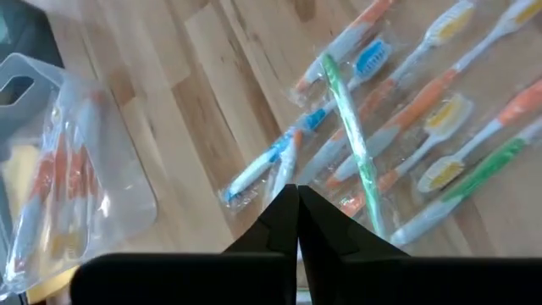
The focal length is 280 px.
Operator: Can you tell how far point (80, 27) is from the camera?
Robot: ~33.1 centimetres
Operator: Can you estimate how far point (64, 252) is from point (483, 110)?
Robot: ~39.2 centimetres
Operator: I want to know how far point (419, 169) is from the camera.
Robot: ~19.8 centimetres
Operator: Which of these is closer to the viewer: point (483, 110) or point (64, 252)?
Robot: point (483, 110)
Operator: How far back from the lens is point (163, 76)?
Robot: ~28.4 centimetres
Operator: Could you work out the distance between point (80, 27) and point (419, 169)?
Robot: ~40.3 centimetres
